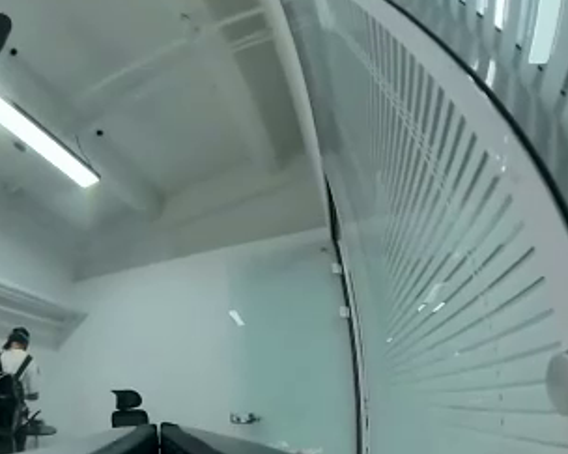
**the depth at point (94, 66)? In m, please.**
1.8 m

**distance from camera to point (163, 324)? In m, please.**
2.3 m

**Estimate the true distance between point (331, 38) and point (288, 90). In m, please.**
2.1 m

